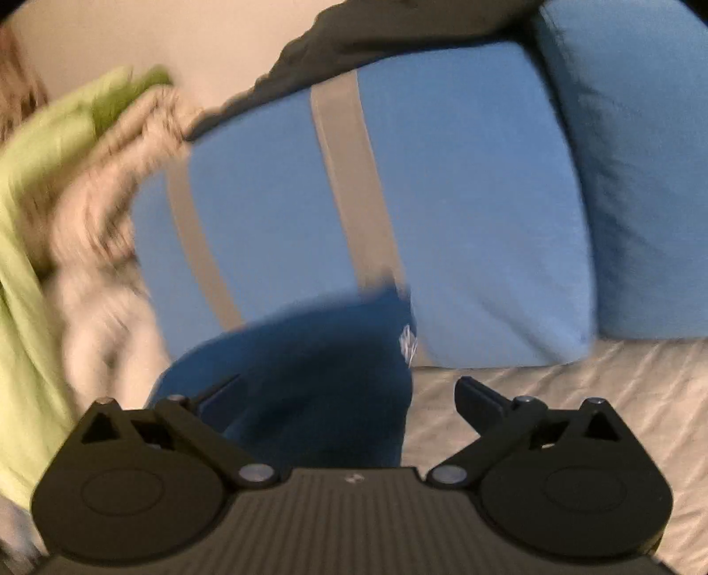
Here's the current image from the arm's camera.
What's the z-distance of the surface at (363, 286) from the camera (m)? Roughly is fine. Digits only.
0.29

From the camera, how far is the surface at (232, 49) (m)? Roughly is fine. Digits only.
0.48

Measure how far the surface at (163, 545) and the surface at (232, 49) are from each other. I need it in m. Roughly is fine. Digits only.
0.73

Depth estimate for the surface at (467, 395), please. I need it in m. Roughly is fine. Digits only.
0.11

please estimate depth for the surface at (621, 408)
I need it in m. Roughly is fine. Digits only.
0.21

